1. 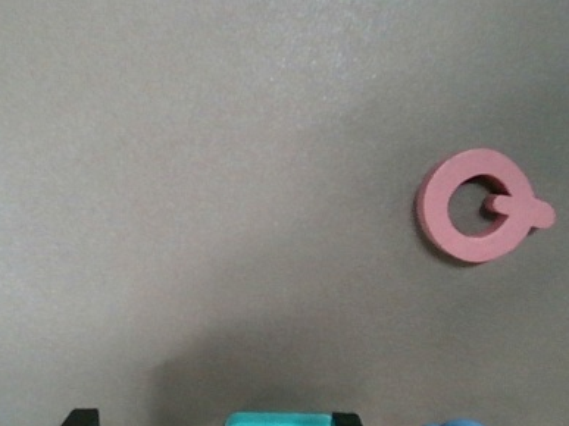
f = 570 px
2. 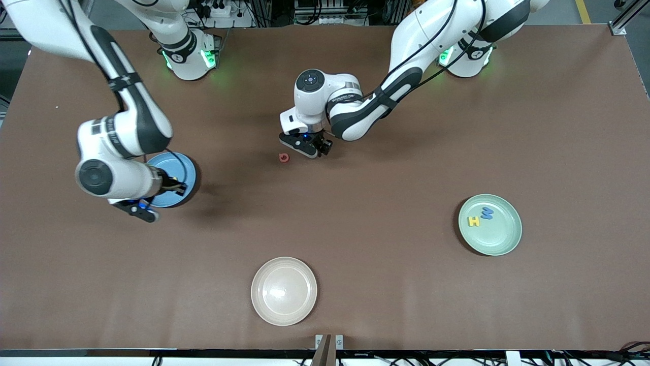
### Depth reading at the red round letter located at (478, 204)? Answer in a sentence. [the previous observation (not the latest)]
The red round letter located at (478, 204) has a depth from the camera of 17.5 cm.

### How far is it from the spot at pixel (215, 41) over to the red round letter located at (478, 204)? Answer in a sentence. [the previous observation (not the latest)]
Measured in 3D, the distance from the spot at pixel (215, 41) to the red round letter located at (478, 204) is 9.2 cm.

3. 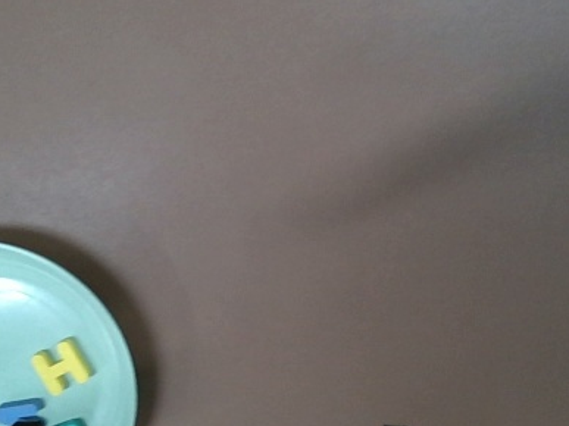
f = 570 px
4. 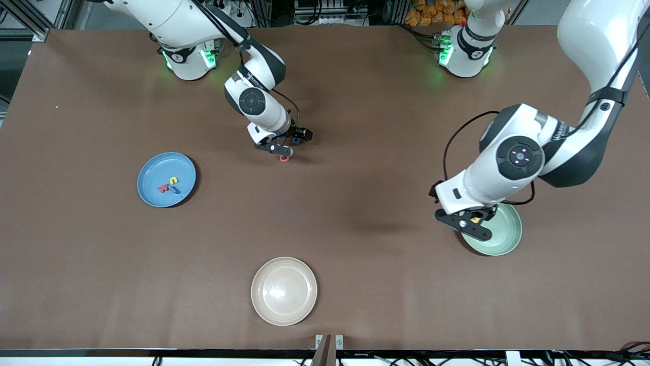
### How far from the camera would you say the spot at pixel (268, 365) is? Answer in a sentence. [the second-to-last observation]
The distance from the camera to the spot at pixel (268, 365) is 38.3 cm.

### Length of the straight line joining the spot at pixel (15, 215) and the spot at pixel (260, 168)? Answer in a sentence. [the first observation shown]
The distance from the spot at pixel (15, 215) to the spot at pixel (260, 168) is 7.4 cm.

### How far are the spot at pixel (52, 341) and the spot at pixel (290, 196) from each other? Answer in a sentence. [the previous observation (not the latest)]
From the spot at pixel (52, 341) to the spot at pixel (290, 196) it is 18.9 cm.

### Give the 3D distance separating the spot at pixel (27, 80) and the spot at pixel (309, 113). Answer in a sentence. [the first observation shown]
The Euclidean distance from the spot at pixel (27, 80) to the spot at pixel (309, 113) measures 8.4 cm.

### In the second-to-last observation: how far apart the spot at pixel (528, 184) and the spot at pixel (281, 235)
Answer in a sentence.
The vector from the spot at pixel (528, 184) to the spot at pixel (281, 235) has a length of 15.8 cm.

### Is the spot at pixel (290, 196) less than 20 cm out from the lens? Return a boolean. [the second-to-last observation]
False

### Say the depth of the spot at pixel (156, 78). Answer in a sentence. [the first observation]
The estimated depth of the spot at pixel (156, 78) from the camera is 16.7 cm.

